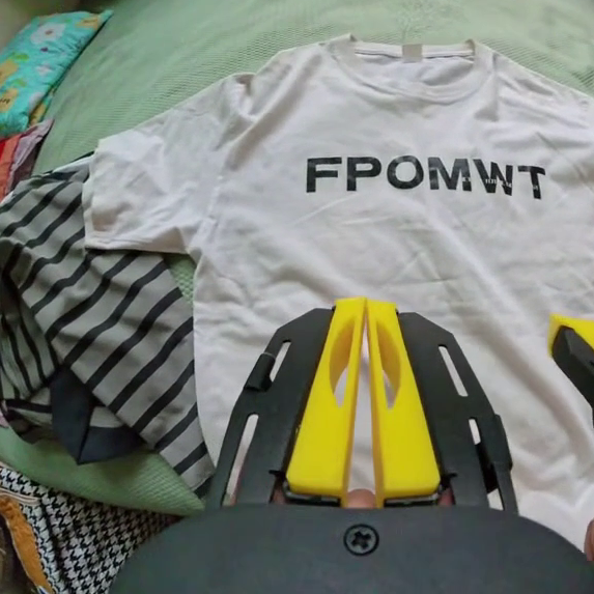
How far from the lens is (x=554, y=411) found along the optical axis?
22.2 centimetres

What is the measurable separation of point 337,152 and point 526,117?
27.8 centimetres

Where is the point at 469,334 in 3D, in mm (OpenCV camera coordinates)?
(178, 38, 266)

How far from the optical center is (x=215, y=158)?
1.186 feet

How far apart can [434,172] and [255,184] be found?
21.3 centimetres

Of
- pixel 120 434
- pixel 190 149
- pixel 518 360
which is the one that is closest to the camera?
pixel 518 360

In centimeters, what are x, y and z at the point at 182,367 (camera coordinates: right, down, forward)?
(-13.1, 7.6, 31.7)

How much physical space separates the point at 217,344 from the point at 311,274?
0.431 feet

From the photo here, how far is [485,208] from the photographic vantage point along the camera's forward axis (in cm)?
27.6

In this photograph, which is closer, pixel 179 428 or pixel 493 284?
pixel 493 284

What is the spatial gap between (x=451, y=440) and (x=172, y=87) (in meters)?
0.590

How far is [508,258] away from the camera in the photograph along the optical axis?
0.861ft

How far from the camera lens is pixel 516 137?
276 mm

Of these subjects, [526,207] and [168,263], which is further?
[168,263]

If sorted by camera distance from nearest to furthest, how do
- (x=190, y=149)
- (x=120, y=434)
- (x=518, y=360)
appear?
(x=518, y=360) → (x=120, y=434) → (x=190, y=149)

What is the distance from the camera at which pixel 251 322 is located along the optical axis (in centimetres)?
32.4

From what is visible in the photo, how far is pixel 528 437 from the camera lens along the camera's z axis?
0.228 m

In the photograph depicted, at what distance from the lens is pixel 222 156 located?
0.360 meters

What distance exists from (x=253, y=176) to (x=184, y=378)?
248 millimetres

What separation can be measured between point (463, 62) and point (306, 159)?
0.305 metres

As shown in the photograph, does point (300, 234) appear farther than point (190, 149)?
No

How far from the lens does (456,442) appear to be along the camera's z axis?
0.061 meters

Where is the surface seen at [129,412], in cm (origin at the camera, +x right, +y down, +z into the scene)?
(-20.8, 12.9, 31.0)
